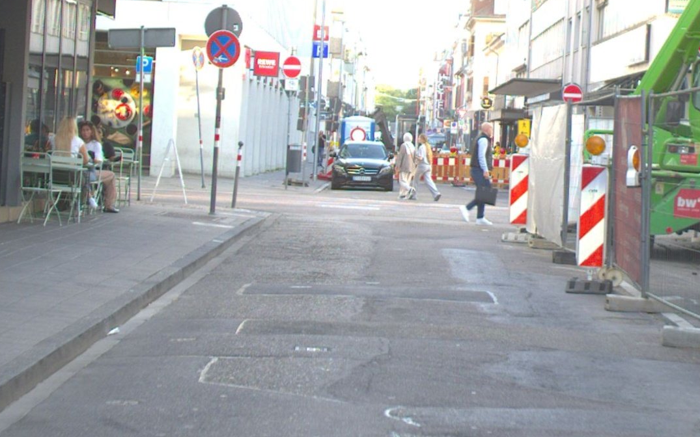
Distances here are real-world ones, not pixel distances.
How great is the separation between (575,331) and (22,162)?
472 inches

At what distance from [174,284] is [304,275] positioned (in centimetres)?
270

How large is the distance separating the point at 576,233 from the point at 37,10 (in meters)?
7.36

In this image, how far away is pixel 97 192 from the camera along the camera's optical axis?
29.1 meters

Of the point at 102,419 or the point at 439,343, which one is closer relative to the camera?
the point at 102,419

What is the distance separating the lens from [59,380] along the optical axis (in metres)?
13.5

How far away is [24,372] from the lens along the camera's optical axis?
13.1 metres

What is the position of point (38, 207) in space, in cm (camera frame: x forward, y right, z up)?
(2848, -394, 14)

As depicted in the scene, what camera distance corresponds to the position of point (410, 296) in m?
20.4

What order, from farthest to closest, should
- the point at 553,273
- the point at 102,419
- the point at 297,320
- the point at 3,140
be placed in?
the point at 3,140 > the point at 553,273 > the point at 297,320 > the point at 102,419

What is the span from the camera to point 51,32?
93.6 ft

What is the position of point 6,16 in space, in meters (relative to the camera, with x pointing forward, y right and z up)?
(28.40, -4.35, 2.55)

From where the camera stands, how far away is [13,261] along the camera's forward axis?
21.0 m

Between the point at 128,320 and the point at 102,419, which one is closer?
the point at 102,419

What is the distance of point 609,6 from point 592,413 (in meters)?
67.5

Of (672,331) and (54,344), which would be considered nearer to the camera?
(54,344)

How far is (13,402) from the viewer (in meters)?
12.0

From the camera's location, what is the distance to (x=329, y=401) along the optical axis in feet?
42.2

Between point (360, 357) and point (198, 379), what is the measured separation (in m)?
1.63

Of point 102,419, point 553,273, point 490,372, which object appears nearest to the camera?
point 102,419

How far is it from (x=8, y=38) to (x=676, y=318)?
11.3 metres

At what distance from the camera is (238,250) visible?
26959mm

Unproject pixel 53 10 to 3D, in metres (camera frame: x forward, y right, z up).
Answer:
(28.62, -3.79, 2.65)
